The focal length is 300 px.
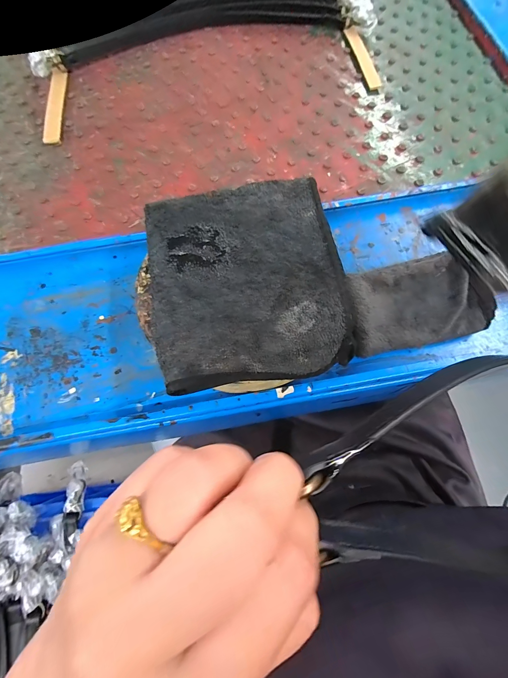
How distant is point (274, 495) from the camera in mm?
80

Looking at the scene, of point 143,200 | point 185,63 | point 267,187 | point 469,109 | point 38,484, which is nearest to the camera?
point 267,187

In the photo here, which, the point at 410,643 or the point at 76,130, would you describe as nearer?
the point at 410,643

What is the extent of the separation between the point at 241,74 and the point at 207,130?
0.416ft

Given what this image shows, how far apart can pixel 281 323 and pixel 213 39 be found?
21.78 inches

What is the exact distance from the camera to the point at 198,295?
0.764 ft

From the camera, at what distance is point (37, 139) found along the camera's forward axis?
42.4cm

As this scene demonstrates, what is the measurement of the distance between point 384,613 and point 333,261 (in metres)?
0.24

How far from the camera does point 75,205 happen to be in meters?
0.38

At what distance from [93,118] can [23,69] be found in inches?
7.14

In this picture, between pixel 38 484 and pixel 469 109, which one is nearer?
pixel 469 109

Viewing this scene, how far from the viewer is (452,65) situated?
44.9 cm

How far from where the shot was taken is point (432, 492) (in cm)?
41.1

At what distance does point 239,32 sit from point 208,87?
0.479 feet

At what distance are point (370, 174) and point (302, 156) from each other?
0.293 feet

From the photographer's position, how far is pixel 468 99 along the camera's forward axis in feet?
1.38

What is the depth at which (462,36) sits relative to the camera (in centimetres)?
47.0

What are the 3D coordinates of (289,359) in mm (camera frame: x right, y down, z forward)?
(26, 15, 215)

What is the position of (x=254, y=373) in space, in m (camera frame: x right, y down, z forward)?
(0.001, 0.025, 0.213)

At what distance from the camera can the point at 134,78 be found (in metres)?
0.46

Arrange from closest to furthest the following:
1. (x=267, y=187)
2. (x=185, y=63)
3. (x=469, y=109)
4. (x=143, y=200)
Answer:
(x=267, y=187) < (x=143, y=200) < (x=469, y=109) < (x=185, y=63)

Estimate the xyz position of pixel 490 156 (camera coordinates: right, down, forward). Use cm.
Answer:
(30.6, -23.6, 38.5)

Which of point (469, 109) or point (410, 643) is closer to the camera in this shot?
point (410, 643)
